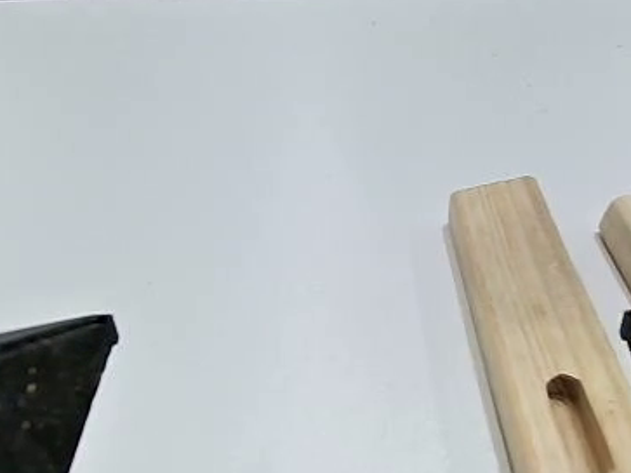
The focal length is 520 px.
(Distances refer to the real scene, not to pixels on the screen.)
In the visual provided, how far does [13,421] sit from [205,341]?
0.132 metres

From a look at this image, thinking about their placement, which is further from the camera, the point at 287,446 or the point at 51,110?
the point at 51,110

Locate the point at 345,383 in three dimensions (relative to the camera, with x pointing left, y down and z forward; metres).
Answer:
(-0.010, 0.052, 0.184)

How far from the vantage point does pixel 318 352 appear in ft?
0.644

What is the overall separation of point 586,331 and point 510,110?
196mm

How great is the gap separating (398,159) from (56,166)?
0.612 feet

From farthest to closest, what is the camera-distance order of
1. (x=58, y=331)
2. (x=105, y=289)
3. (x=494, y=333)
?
(x=105, y=289) > (x=494, y=333) > (x=58, y=331)

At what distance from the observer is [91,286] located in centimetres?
24.2

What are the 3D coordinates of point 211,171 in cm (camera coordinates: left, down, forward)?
(5.4, -3.3, 30.5)

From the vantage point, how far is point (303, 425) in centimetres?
17.2

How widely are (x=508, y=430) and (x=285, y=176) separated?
0.608 ft

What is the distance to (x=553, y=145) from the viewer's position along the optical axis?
28.9 centimetres

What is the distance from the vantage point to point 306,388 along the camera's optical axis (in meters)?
0.184

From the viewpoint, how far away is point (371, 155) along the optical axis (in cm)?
30.0

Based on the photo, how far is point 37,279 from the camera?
25.1 cm

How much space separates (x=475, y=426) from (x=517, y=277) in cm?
5.7

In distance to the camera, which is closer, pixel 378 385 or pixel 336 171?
pixel 378 385

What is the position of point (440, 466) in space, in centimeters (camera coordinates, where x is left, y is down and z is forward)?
(-3.8, 7.2, 15.3)

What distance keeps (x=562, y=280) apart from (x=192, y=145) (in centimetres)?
22.5

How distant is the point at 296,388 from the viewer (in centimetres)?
18.5

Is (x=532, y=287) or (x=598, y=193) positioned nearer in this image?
(x=532, y=287)

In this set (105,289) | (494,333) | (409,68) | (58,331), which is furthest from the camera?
(409,68)

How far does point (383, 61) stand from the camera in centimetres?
38.7
